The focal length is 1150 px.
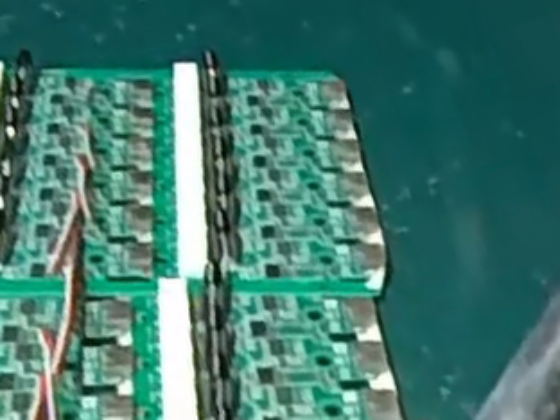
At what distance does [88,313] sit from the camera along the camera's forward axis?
0.978 feet

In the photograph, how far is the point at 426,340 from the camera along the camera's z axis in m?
0.305

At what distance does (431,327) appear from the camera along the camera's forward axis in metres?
0.308

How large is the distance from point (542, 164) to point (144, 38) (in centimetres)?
14.5

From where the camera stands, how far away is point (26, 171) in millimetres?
338

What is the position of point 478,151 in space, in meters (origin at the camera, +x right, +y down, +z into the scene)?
(0.062, -0.018, 0.367)

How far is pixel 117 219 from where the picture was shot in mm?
325

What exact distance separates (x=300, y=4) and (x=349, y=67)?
0.050 meters

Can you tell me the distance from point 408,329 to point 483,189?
6.5 centimetres

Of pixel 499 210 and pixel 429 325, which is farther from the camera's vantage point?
pixel 499 210

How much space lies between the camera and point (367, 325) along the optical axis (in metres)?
0.304

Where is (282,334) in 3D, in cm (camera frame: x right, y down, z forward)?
(0.1, 3.2, 30.0)

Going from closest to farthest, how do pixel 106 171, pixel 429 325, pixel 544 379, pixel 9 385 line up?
pixel 544 379, pixel 9 385, pixel 429 325, pixel 106 171

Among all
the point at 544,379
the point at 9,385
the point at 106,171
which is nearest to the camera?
the point at 544,379

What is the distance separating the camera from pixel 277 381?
0.288 metres

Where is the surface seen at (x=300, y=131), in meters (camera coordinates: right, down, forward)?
(0.006, -0.025, 0.365)

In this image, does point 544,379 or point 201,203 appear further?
point 201,203

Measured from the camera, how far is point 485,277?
324mm

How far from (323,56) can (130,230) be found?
0.377ft

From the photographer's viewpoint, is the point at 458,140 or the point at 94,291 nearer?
the point at 94,291

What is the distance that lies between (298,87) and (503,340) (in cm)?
11.9

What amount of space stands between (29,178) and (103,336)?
6.5cm

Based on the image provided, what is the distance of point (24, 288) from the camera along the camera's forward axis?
303 millimetres
